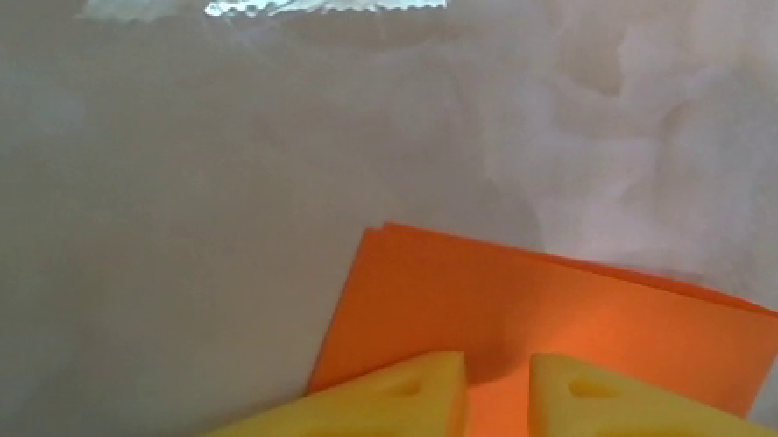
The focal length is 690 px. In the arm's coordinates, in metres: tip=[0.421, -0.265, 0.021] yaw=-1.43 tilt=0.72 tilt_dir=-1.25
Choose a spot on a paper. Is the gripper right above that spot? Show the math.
Paper: pixel (424, 292)
Going straight down, the gripper lands at: (483, 374)
Gap right in the picture ~ -0.009 m
Gap up in the picture ~ 0.016 m
Picture right, in the arm's axes = (cos(yaw), sin(yaw)) = (cos(-1.43), sin(-1.43)) = (0.140, -0.990)
Picture up, in the arm's axes = (-sin(yaw), cos(yaw)) = (0.990, 0.140)
Move = gap right * picture right + gap up * picture up = -0.009 * (0.140, -0.990) + 0.016 * (0.990, 0.140) = (0.015, 0.011) m
Goal = tip + move = (0.421, -0.265) + (0.015, 0.011) = (0.436, -0.254) m
Length of the move = sqrt(0.015**2 + 0.011**2) = 0.019 m
Lined up (within 0.02 m)? 0.019 < 0.02, so yes
